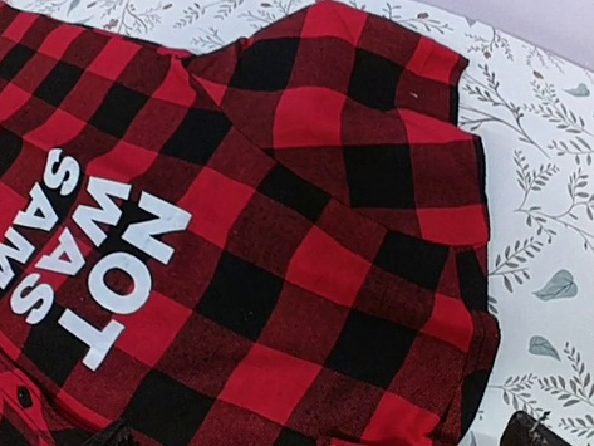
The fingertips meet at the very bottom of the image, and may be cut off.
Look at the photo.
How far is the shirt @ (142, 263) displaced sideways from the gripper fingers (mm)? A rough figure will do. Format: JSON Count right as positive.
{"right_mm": -95}
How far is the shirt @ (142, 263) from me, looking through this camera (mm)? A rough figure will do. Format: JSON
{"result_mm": 223}
